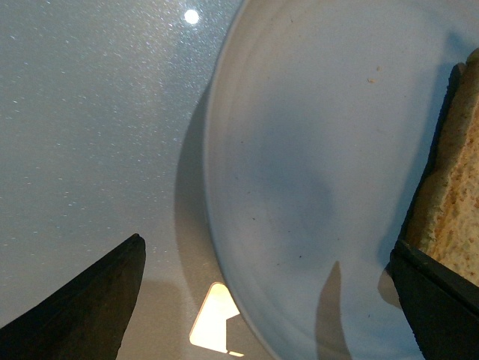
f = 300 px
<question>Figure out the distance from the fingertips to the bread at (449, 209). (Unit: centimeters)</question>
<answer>8.0</answer>
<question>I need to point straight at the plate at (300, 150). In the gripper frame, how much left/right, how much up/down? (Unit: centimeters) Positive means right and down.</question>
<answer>1.6, -2.0</answer>
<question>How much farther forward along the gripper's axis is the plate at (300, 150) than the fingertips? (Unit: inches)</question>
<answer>1.4</answer>
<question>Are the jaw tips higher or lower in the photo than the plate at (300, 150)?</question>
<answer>lower</answer>
